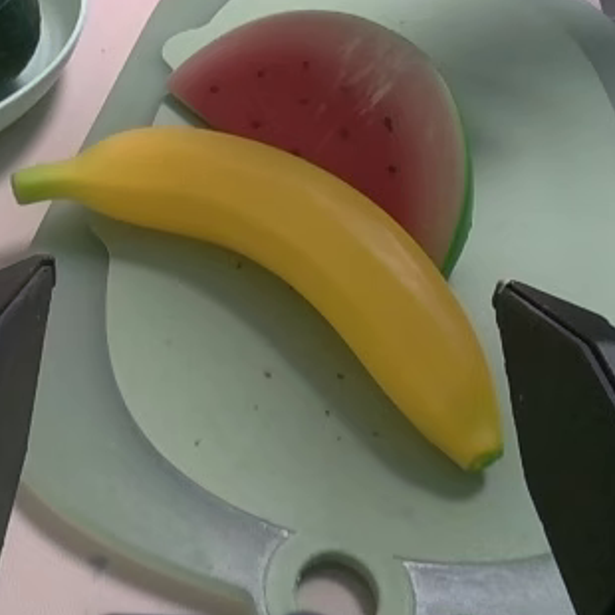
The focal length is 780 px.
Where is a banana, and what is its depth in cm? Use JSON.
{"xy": [225, 191], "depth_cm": 24.7}
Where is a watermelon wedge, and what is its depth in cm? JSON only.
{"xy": [318, 84], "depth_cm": 28.5}
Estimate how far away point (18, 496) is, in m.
0.21
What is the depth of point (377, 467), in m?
0.21
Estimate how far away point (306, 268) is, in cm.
23.4
